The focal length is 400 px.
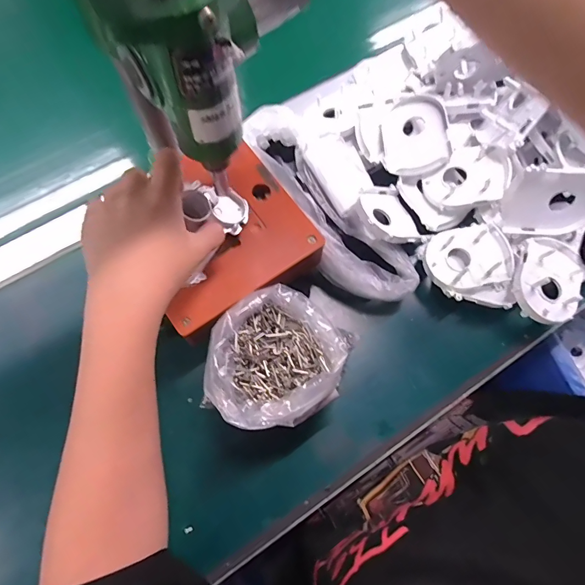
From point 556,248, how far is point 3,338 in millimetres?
565

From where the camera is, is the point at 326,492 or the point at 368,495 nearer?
the point at 368,495

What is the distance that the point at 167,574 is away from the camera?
255 millimetres

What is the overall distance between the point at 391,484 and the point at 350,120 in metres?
0.371

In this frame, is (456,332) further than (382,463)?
Yes

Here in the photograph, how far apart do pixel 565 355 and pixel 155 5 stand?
2.043 feet

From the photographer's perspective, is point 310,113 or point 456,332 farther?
point 310,113

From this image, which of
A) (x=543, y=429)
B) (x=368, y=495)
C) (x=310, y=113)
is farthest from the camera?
(x=310, y=113)

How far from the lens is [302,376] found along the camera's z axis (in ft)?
1.019

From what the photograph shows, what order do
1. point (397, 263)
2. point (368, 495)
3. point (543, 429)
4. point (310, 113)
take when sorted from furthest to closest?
point (310, 113)
point (397, 263)
point (368, 495)
point (543, 429)

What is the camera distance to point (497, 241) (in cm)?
40.4

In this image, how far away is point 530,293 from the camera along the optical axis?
1.246ft

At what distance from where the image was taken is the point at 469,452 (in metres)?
0.257

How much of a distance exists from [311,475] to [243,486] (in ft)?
0.208

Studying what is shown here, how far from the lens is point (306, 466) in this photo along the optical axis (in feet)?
1.181

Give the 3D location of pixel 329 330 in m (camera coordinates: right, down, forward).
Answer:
(0.030, 0.031, 0.318)

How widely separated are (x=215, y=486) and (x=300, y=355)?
15.2 cm

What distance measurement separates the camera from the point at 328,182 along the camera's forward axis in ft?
1.385

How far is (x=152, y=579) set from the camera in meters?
0.245

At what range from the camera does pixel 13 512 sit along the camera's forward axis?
0.370 m

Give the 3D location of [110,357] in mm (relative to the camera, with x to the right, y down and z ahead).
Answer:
(-118, 43, 256)

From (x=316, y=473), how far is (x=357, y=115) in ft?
1.235

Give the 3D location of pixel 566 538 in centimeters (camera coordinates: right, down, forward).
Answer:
(12.9, 11.6, 18.3)
